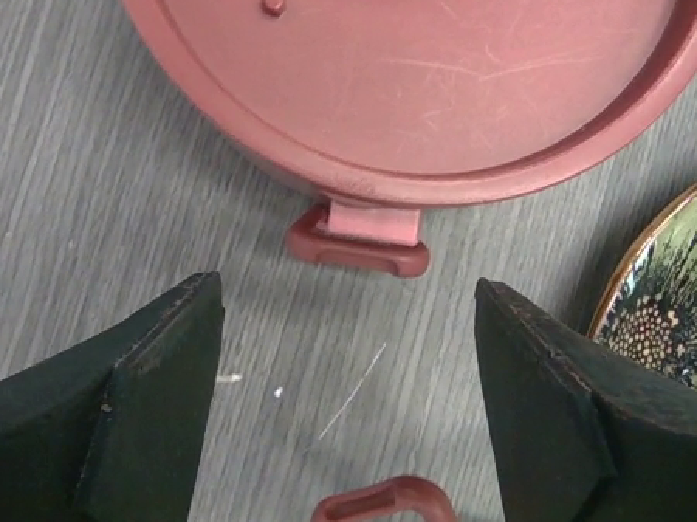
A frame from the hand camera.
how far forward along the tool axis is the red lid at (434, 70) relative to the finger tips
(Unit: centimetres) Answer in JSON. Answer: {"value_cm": 4.1}
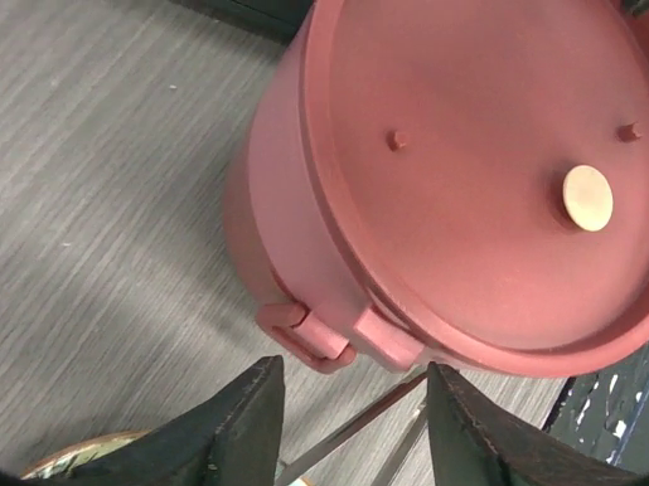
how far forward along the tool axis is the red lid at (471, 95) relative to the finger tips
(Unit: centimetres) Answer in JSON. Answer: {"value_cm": 6.8}
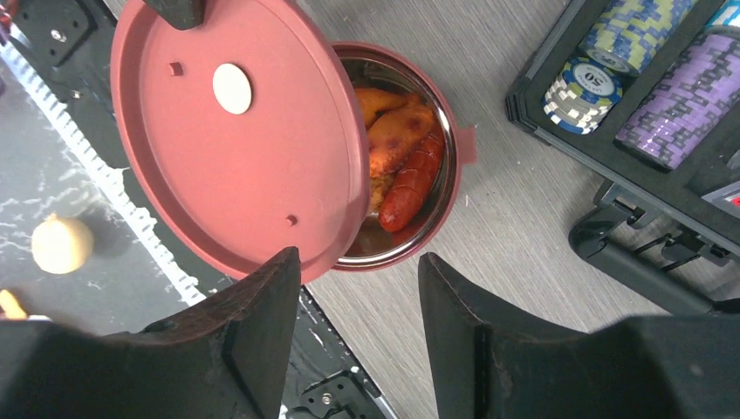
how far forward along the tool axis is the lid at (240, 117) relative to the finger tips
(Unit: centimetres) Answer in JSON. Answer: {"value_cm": 5.9}
